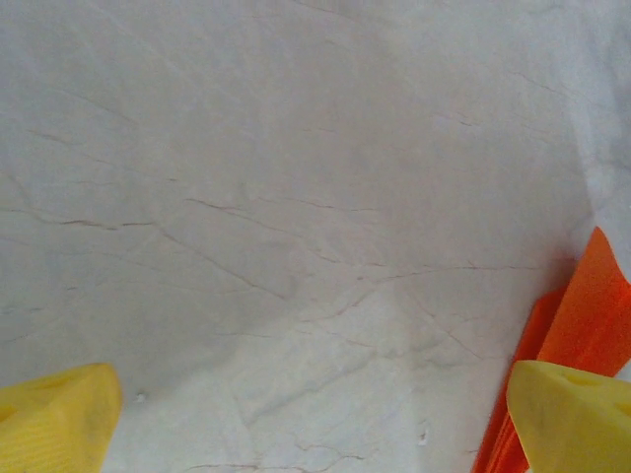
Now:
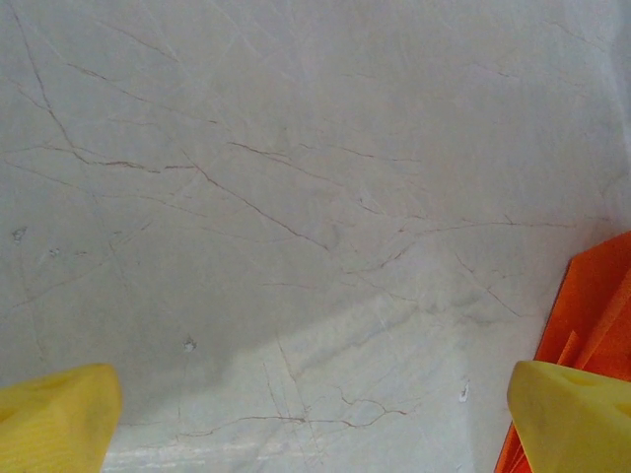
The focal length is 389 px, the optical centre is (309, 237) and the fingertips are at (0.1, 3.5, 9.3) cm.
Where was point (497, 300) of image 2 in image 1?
[459, 343]
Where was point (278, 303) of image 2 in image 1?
[232, 352]
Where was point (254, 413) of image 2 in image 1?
[206, 461]
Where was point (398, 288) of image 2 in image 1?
[356, 334]
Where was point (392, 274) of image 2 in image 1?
[350, 321]
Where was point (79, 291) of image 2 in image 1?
[31, 346]
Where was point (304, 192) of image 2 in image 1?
[261, 244]
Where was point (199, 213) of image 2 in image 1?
[155, 267]
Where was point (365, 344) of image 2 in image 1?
[321, 390]
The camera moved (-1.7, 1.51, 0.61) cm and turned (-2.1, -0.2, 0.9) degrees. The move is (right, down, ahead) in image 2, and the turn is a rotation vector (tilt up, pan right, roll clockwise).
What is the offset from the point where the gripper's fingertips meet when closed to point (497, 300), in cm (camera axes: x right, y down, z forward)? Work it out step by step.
Match in image 1: (459, 343)
Lens distortion: small
Without the rotation = (459, 343) rotated by (2.1, 0.2, -0.9) degrees = (461, 326)
Shift in x = 461 − 497 = -36 px
Pixels from centre = 461 − 309 = 152 px
Depth = (focal length × move right − pixels from centre × move ahead) ÷ shift = (389 × (-1.7) − 152 × 0.61) ÷ (-36) = (-661.3 − 92.72) ÷ (-36) = -754.02 ÷ (-36) = 20.9 cm
Right of the camera = (x − centre x) × depth ÷ focal length = (497 − 309) × 20.9 ÷ 389 = 10.1 cm
Down from the camera = (y − centre y) × depth ÷ focal length = (300 − 237) × 20.9 ÷ 389 = 3.4 cm
Offset = (right, down, depth) − fingertips = (10.1, 3.4, 20.9) − (0.1, 3.5, 9.3) = (10.0, -0.1, 11.6) cm
Between the fingers? no
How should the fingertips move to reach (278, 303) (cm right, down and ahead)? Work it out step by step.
Match in image 1: (232, 352)
Lens distortion: small
Without the rotation = (232, 352) rotated by (2.1, 0.2, -0.9) degrees = (236, 338)
Shift in x = 236 − 278 = -42 px
Pixels from centre = 236 − 309 = -73 px
Depth = (focal length × move right − pixels from centre × move ahead) ÷ shift = (389 × (-1.7) − (-73) × 0.61) ÷ (-42) = (-661.3 − (-44.53)) ÷ (-42) = -616.77 ÷ (-42) = 14.7 cm
Right of the camera = (x − centre x) × depth ÷ focal length = (278 − 309) × 14.7 ÷ 389 = -1.2 cm
Down from the camera = (y − centre y) × depth ÷ focal length = (303 − 237) × 14.7 ÷ 389 = 2.5 cm
Offset = (right, down, depth) − fingertips = (-1.2, 2.5, 14.7) − (0.1, 3.5, 9.3) = (-1.3, -1.0, 5.4) cm
Between the fingers? no
